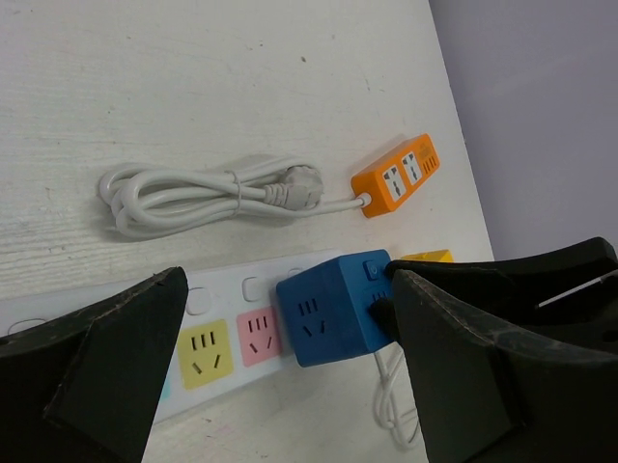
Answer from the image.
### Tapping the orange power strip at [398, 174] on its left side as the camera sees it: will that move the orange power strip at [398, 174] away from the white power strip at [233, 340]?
yes

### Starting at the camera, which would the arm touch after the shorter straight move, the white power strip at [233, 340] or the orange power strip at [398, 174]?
the white power strip

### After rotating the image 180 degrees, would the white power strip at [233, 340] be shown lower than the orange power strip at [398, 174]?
no

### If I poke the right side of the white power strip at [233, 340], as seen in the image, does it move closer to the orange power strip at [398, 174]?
no

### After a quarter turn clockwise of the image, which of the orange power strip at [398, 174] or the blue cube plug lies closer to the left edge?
the blue cube plug

